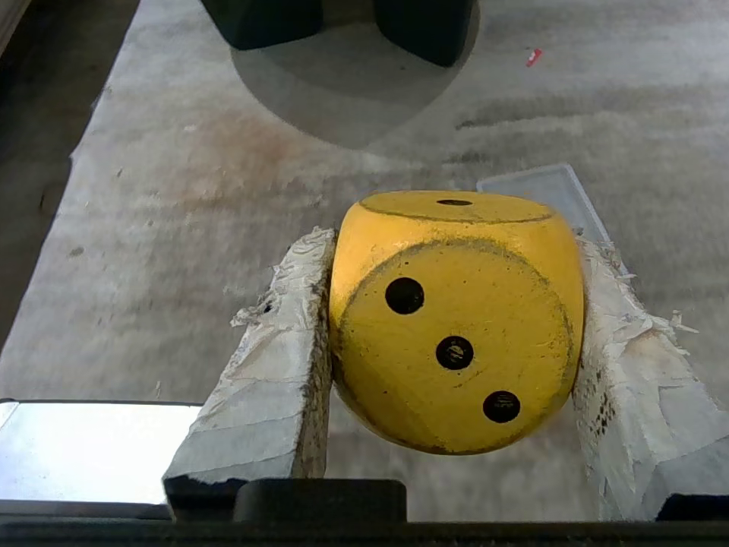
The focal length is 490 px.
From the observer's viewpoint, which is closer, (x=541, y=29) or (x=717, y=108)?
(x=717, y=108)

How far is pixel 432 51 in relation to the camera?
1.056 meters

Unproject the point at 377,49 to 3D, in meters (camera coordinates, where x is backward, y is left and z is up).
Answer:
(-1.133, -0.032, 0.519)

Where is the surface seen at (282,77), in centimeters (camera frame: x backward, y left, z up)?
(-111.8, 18.2, 44.0)

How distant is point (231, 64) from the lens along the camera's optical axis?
3.877 ft

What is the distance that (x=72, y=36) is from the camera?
4.330 ft

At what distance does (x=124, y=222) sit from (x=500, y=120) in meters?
0.748

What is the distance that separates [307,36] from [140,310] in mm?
772

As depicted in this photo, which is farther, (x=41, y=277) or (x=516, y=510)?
(x=41, y=277)

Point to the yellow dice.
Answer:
(456, 323)

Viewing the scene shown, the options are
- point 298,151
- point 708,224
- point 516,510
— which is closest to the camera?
point 516,510

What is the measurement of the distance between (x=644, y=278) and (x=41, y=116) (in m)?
1.304

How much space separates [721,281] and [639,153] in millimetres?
285

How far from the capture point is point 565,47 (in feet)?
3.469

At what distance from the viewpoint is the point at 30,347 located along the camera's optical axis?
0.839m

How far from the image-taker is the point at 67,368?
810mm

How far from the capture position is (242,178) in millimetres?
965

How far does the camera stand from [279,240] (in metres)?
0.869
